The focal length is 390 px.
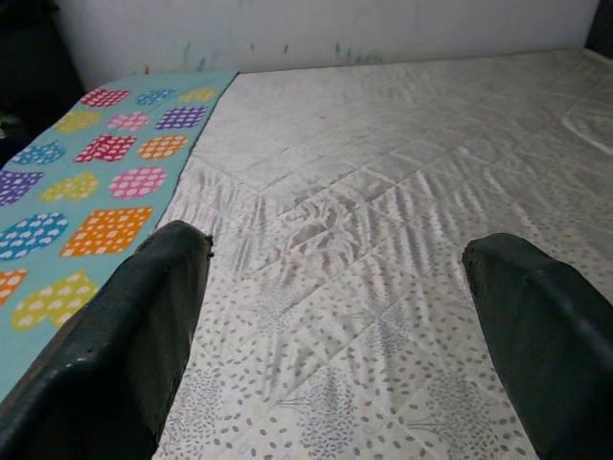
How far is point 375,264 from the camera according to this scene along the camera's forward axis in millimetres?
615

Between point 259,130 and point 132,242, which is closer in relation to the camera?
point 132,242

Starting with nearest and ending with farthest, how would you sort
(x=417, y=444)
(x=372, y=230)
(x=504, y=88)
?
(x=417, y=444), (x=372, y=230), (x=504, y=88)

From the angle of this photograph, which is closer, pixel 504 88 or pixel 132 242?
pixel 132 242

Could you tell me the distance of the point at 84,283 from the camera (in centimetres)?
64.3

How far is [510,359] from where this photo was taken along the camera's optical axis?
8.5 centimetres

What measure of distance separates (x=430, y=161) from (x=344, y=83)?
1.788 ft

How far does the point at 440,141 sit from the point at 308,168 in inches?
12.55

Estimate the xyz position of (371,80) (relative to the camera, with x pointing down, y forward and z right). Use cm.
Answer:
(-47.3, 126.0, 21.3)

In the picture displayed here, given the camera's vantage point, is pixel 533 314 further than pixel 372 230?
No

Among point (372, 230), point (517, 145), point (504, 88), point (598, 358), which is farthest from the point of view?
point (504, 88)

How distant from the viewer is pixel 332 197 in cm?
77.0

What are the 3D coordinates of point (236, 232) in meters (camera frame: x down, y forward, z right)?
(0.008, 0.714, -0.125)

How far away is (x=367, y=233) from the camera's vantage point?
677 millimetres

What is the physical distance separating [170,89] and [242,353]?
1080 millimetres

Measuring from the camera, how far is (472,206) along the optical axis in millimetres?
711

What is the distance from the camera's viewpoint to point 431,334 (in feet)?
1.66

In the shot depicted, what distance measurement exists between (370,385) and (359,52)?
1241mm

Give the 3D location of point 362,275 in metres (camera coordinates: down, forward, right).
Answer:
(0.072, 0.601, 0.088)

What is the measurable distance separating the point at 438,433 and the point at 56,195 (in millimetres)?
883

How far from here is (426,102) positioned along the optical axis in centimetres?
109.6

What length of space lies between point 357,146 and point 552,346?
88.3 centimetres

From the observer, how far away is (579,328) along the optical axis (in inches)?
2.52
